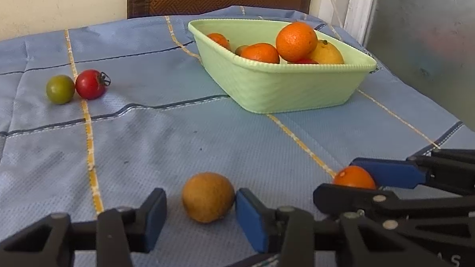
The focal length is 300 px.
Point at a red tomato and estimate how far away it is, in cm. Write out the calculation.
Position in the image: (93, 82)
Opposite edges: (82, 97), (99, 71)
Size in the image = √((99 - 82)² + (97 - 71)²) = 31 px
Real size ≈ 2.8 cm
Distance from the camera = focal length × real size / size in the image = 300 × 2.8 / 31 = 27.1 cm
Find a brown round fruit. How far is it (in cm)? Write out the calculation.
Position in the image: (208, 193)
Opposite edges: (184, 208), (231, 184)
Size in the image = √((231 - 184)² + (208 - 184)²) = 53 px
Real size ≈ 2.7 cm
Distance from the camera = focal length × real size / size in the image = 300 × 2.7 / 53 = 15.3 cm
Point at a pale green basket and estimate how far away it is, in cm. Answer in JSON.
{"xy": [263, 87], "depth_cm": 24.0}
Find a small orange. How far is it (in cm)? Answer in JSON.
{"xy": [296, 40], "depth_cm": 24.9}
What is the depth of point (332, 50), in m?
0.274
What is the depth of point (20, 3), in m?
0.358
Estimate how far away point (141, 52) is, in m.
0.402
